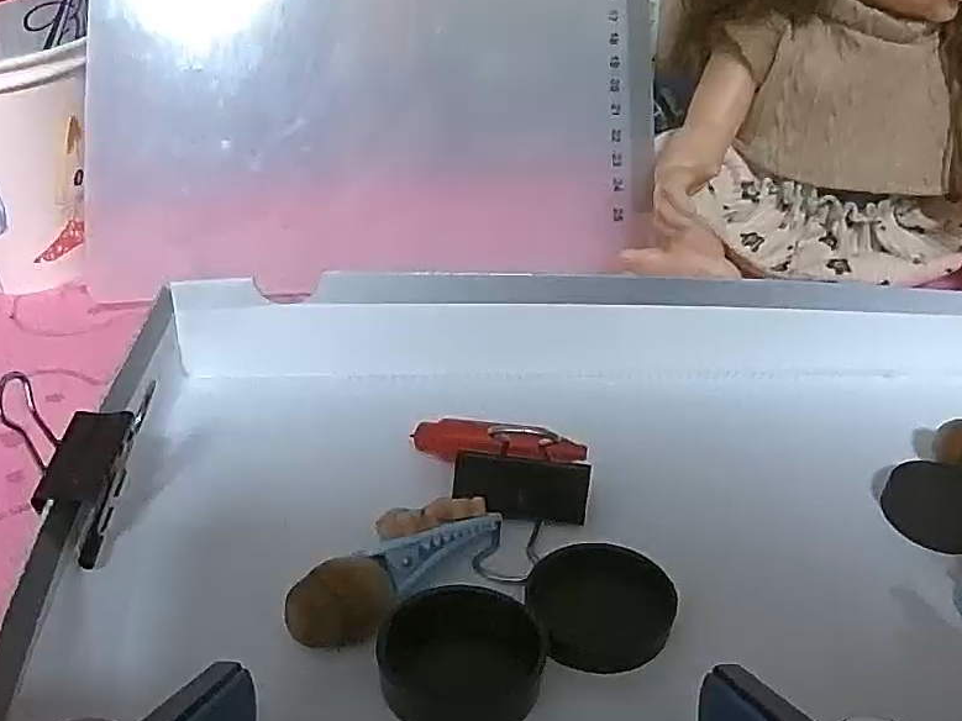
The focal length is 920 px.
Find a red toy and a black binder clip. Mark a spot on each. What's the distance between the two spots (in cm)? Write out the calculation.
Red toy: pixel (489, 438), depth ~ 23.3 cm
Black binder clip: pixel (526, 488), depth ~ 22.0 cm
Gap across the image ~ 1.5 cm
Depth gap = 23.3 - 22.0 = 1.3 cm
Total distance = sqrt(gap across the image**2 + depth gap**2) = sqrt(1.5**2 + 1.3**2) = 2.0 cm
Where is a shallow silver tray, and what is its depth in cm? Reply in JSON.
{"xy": [736, 370], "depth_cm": 28.1}
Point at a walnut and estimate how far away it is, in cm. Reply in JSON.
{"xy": [337, 605], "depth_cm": 18.3}
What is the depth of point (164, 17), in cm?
30.1
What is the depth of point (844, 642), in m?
0.20
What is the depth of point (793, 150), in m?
0.35
